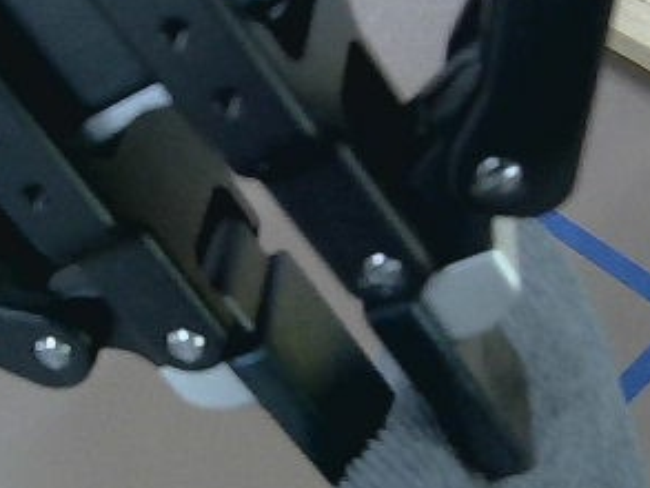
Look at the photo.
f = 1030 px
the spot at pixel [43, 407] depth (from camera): 19.8 in
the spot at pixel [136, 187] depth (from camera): 5.0 in
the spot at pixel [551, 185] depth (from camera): 4.7 in
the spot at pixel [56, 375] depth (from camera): 5.8 in
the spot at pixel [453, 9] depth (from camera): 21.5 in
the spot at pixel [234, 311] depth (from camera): 5.4 in
